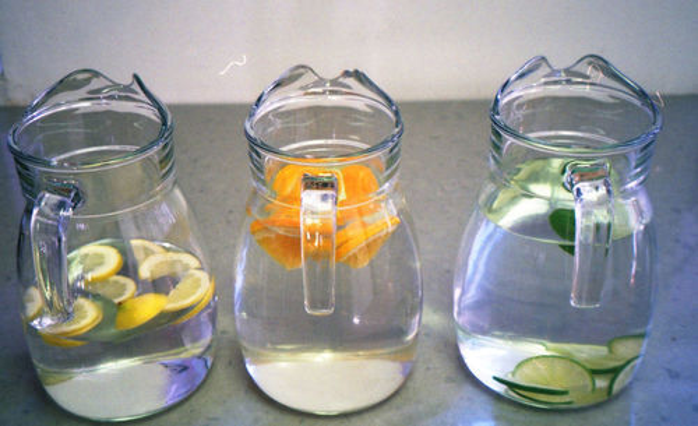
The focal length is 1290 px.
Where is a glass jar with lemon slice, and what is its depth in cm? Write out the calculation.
Location: (109, 252)
Opposite edges: (81, 70), (134, 416)
Span in pixels = √((134 - 81)² + (416 - 70)²) = 350 px
Physical span ≈ 22.5 cm
Depth = focal length · physical span / span in pixels = 1290 · 22.5 / 350 = 82.9 cm
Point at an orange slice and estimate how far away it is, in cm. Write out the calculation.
Location: (363, 240)
Opposite edges: (337, 259), (398, 218)
Span in pixels = √((398 - 337)² + (259 - 218)²) = 73 px
Physical span ≈ 4.6 cm
Depth = focal length · physical span / span in pixels = 1290 · 4.6 / 73 = 81.3 cm
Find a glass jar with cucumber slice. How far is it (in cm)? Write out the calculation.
Location: (560, 238)
Opposite edges: (540, 405), (585, 56)
Span in pixels = √((585 - 540)² + (405 - 56)²) = 352 px
Physical span ≈ 22.8 cm
Depth = focal length · physical span / span in pixels = 1290 · 22.8 / 352 = 83.6 cm
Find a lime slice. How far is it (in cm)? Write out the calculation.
Location: (589, 356)
Opposite edges: (546, 344), (624, 363)
Span in pixels = √((624 - 546)² + (363 - 344)²) = 80 px
Physical span ≈ 5.2 cm
Depth = focal length · physical span / span in pixels = 1290 · 5.2 / 80 = 83.8 cm
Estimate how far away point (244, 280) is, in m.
0.839
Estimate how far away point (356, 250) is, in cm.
81.6
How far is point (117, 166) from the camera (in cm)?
79.6
